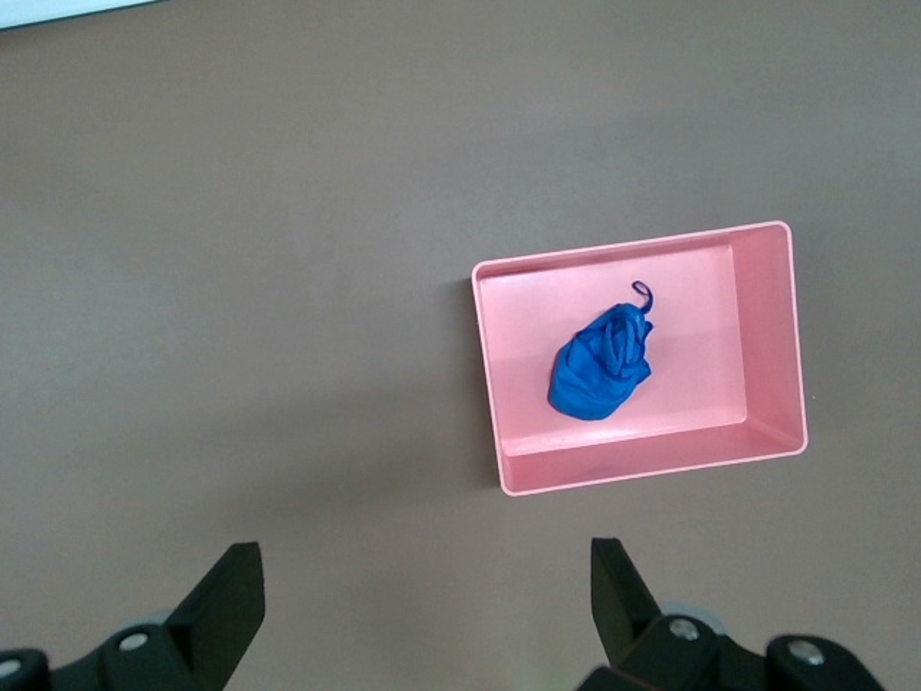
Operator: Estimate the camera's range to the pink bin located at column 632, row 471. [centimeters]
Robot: 58.7 cm
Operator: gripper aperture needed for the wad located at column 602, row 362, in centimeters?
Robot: 8.7 cm
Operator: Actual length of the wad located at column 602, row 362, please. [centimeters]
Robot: 14.4 cm
